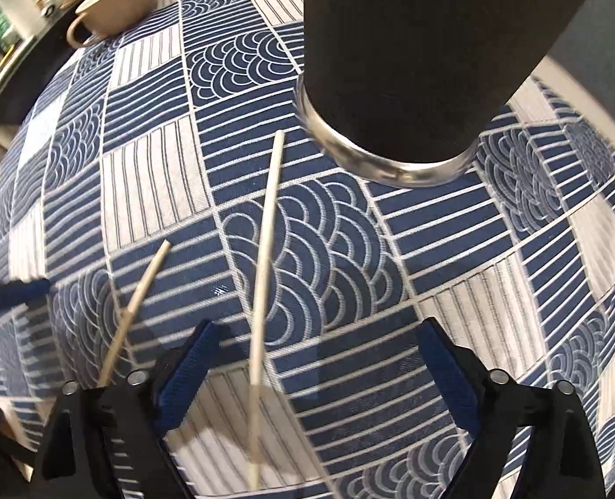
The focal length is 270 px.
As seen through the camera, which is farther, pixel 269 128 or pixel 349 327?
pixel 269 128

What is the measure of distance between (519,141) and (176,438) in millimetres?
291

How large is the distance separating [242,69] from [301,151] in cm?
8.5

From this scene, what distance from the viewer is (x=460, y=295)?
0.396ft

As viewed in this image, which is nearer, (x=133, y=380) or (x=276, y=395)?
(x=133, y=380)

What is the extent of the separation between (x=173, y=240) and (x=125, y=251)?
0.112 ft

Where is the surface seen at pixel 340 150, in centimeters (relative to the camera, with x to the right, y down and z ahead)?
(1.7, -5.1, 13.1)

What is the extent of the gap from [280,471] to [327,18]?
19.9 centimetres

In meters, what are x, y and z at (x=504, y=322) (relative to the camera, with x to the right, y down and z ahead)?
(0.108, 0.041, 0.116)

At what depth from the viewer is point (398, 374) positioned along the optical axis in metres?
0.11

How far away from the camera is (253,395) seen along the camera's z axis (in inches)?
4.45

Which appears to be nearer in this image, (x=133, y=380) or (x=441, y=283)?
(x=133, y=380)

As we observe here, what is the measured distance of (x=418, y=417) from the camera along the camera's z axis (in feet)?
0.35

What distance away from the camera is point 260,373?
115mm

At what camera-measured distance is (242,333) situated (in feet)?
0.39

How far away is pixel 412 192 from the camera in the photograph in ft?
0.43

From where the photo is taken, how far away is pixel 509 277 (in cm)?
12.1
